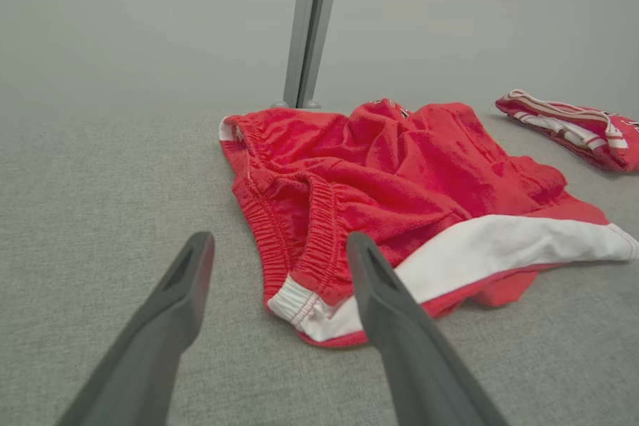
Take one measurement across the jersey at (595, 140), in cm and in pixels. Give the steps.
Physical size ≈ 5.7 cm
Edge pixels: (590, 162), (604, 112)
Size in the image = √((604 - 590)² + (162 - 112)²) = 52 px
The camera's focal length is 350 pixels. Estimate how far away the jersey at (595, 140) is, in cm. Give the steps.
Distance = focal length · physical size / size in the image = 350 · 5.7 / 52 = 38.4 cm
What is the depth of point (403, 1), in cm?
61.1
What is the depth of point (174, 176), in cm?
26.5
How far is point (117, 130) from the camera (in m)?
0.321
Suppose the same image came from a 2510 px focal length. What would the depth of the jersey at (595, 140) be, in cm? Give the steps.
Distance = focal length · physical size / size in the image = 2510 · 5.7 / 52 = 275.1 cm
